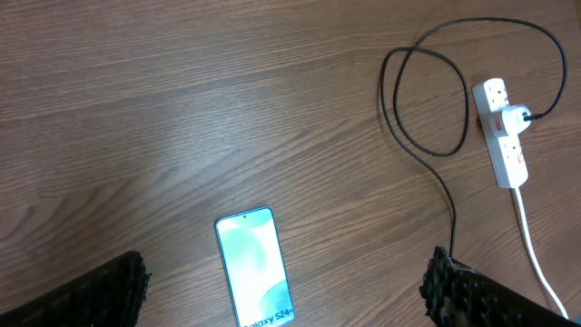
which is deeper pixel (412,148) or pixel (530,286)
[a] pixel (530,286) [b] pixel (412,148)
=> a
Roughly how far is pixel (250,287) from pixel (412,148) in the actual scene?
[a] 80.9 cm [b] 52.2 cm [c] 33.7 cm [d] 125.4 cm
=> c
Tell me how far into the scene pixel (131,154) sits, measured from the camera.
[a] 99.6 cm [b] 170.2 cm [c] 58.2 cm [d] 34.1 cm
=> d
